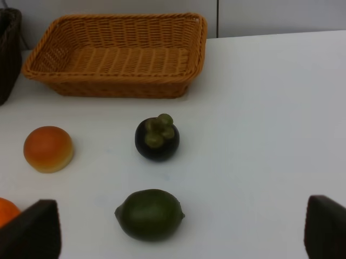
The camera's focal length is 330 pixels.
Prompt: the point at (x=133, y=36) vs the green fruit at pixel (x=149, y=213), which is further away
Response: The point at (x=133, y=36) is the more distant one.

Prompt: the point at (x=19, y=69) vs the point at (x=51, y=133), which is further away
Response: The point at (x=19, y=69) is the more distant one.

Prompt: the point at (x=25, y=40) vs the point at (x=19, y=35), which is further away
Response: The point at (x=25, y=40) is the more distant one.

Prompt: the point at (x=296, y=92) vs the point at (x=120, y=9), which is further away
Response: The point at (x=120, y=9) is the more distant one.

